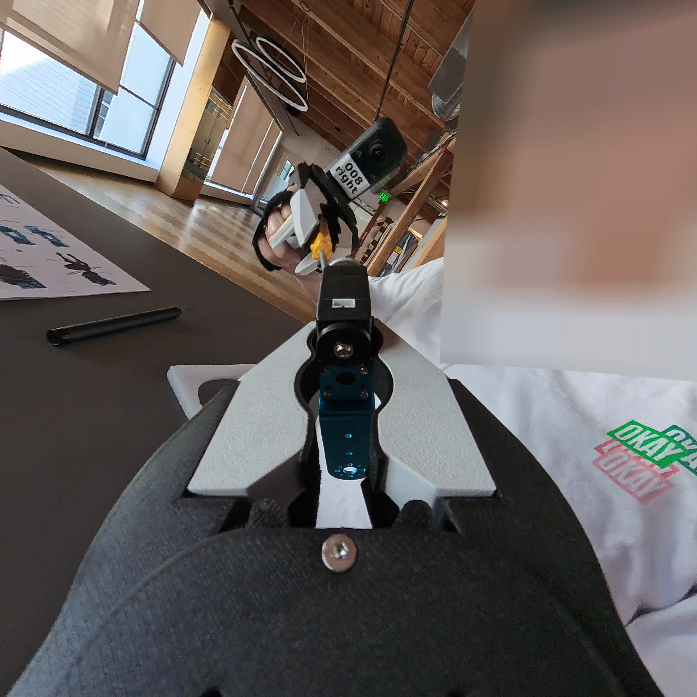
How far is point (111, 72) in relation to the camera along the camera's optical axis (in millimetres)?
3645

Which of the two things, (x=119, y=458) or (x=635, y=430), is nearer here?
(x=635, y=430)

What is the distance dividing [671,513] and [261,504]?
0.246m

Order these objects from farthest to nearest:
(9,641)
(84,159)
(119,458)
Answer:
1. (84,159)
2. (119,458)
3. (9,641)

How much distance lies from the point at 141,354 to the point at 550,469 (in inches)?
15.75

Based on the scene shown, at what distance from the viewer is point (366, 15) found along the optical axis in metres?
3.541

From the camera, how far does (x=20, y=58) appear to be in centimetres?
297.4

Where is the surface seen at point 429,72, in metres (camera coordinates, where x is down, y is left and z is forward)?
(-3.561, -1.043, 3.777)

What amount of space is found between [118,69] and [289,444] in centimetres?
583.6

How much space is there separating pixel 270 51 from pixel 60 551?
237.66 inches

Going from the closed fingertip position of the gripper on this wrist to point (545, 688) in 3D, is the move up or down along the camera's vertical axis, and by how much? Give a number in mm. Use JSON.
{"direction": "down", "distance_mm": 58}

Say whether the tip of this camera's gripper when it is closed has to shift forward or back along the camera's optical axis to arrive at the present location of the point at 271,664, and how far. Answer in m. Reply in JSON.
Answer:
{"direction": "back", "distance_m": 0.114}

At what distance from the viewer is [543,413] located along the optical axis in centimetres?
23.1

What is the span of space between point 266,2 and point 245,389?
682.5 centimetres

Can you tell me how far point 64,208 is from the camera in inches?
19.84

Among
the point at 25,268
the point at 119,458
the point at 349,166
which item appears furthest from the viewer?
the point at 25,268

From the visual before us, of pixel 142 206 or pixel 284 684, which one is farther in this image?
pixel 142 206

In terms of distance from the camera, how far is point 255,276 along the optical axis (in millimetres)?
4414

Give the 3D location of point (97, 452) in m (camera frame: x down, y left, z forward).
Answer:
(0.078, 0.189, 0.220)

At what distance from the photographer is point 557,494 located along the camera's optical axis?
0.062 meters

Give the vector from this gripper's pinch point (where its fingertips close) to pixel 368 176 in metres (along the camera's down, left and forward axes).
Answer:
(-0.169, -0.022, 0.160)

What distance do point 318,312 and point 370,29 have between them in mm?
5289

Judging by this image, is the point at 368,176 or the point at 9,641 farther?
the point at 368,176

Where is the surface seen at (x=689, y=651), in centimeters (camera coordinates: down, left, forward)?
(17.1, -19.3, 16.5)

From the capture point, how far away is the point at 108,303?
0.366m

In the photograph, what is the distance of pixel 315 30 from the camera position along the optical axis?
4.411m

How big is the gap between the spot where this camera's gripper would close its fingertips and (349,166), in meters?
0.238
